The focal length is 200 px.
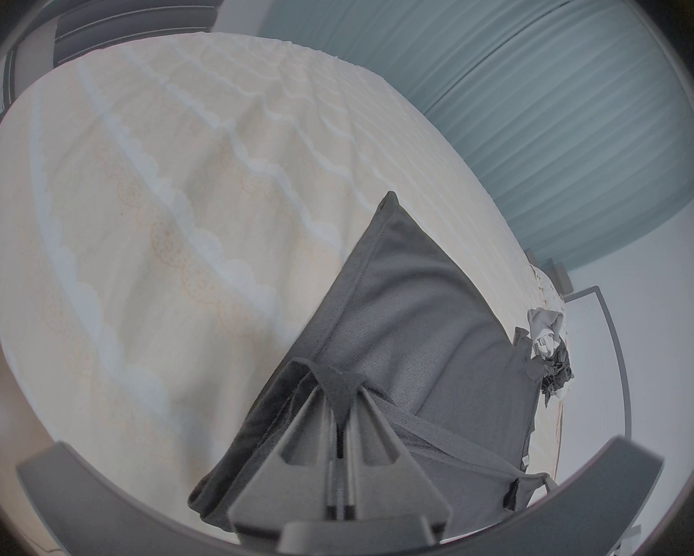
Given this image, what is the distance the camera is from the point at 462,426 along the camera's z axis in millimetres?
164

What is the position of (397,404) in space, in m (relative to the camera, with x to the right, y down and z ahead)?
(0.037, 0.091, 0.129)

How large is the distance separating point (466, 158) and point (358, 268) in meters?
1.583

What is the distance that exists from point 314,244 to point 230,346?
0.297 feet

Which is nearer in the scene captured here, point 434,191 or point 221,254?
point 221,254

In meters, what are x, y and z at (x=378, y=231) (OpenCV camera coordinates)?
(0.030, -0.044, 0.190)

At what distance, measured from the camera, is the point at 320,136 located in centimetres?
20.7

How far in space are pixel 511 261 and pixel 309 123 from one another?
781 millimetres

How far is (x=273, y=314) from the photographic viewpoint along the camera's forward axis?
11.2cm

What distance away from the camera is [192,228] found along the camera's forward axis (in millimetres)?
99

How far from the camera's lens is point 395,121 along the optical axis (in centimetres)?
44.5

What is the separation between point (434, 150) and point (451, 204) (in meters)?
0.299

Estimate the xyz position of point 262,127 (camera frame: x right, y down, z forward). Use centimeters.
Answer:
(-8.2, -14.9, 16.2)

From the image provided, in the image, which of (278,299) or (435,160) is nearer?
(278,299)

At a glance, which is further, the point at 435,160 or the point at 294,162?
the point at 435,160

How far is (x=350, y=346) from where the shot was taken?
0.128 m

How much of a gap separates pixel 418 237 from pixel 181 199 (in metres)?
0.223

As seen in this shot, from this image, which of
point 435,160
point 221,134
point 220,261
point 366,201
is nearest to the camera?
point 220,261

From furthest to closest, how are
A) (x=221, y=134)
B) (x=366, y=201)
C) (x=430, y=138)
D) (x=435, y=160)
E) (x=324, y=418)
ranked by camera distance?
1. (x=430, y=138)
2. (x=435, y=160)
3. (x=366, y=201)
4. (x=221, y=134)
5. (x=324, y=418)

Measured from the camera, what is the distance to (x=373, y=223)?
195mm

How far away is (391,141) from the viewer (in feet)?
1.127

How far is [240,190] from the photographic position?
0.127 m

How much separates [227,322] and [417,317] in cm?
15.2
